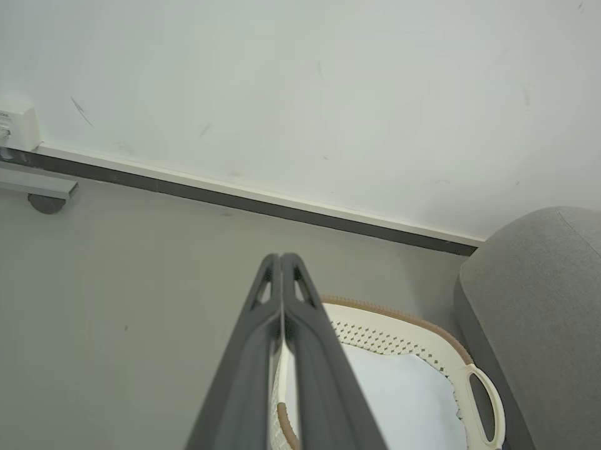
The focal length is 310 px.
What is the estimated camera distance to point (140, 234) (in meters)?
0.654

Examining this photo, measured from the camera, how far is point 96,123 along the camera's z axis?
2.131 ft

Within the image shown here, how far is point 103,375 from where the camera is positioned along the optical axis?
1.407 feet

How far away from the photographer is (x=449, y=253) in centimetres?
94.7

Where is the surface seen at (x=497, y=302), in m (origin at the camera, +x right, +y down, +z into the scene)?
(0.360, 0.143, 0.578)

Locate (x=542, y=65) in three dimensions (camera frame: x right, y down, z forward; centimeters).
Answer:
(46.9, -31.0, 62.2)

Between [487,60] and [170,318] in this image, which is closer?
[170,318]

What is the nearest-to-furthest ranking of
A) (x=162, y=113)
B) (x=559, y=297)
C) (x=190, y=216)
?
(x=559, y=297) → (x=162, y=113) → (x=190, y=216)

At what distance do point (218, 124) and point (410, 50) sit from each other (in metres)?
0.405

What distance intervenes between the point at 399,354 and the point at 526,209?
593 millimetres

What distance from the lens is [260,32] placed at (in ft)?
1.846

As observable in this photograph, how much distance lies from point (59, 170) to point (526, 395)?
1051 millimetres

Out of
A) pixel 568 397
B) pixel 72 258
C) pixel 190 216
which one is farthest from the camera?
pixel 190 216

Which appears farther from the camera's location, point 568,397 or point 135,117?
point 135,117

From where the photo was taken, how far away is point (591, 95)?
66.2cm

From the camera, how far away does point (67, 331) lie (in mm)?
458

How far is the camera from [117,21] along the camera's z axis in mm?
533

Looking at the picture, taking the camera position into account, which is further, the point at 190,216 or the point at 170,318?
the point at 190,216

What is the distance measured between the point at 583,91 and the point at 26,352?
3.718ft

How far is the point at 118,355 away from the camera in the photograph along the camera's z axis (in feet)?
1.496

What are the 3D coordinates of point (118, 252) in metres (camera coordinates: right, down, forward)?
(-0.377, 0.056, 0.602)

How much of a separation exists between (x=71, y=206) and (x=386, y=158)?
2.412 feet

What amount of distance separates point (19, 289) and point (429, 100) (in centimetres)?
86.0
